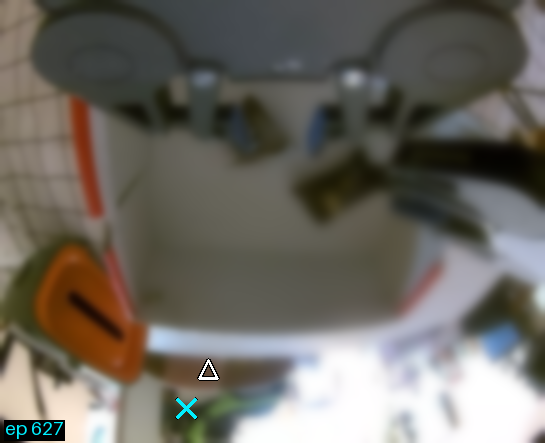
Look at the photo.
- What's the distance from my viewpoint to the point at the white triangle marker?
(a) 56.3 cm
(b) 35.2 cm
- a
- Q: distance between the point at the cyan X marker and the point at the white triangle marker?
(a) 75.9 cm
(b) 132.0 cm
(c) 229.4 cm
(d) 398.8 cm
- b
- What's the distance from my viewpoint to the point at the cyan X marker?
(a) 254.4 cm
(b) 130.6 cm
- b
